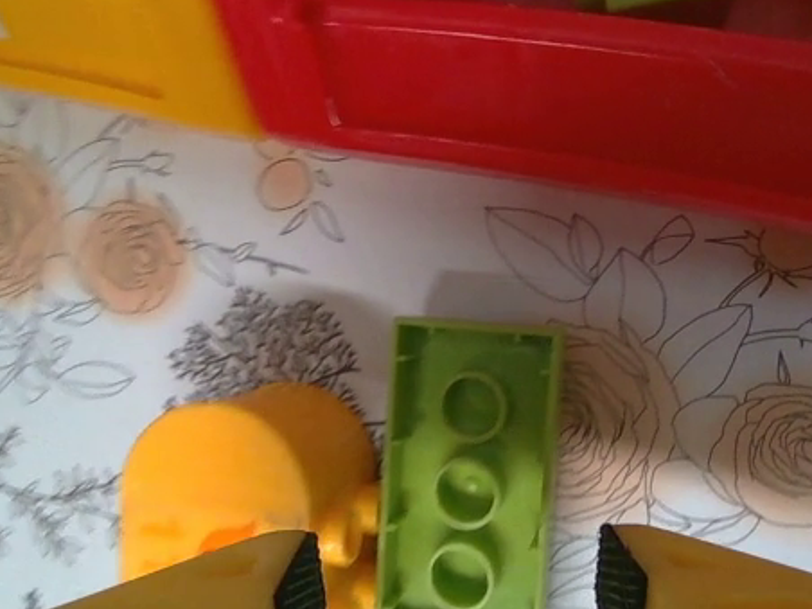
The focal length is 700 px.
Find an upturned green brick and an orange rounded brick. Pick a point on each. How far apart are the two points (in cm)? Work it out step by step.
Upturned green brick: at (469, 493), depth ≈ 13.2 cm
Orange rounded brick: at (239, 482), depth ≈ 12.1 cm
Gap in the image plane ≈ 4.0 cm
Depth gap = 13.2 - 12.1 = 1.1 cm
Straight-line distance = √(gap in the image plane² + depth gap²) = √(4.0² + 1.1²) = 4.1 cm
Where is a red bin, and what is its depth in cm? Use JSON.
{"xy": [626, 96], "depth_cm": 9.4}
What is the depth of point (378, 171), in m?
0.15
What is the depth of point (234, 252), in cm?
15.6
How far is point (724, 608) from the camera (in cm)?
6.9
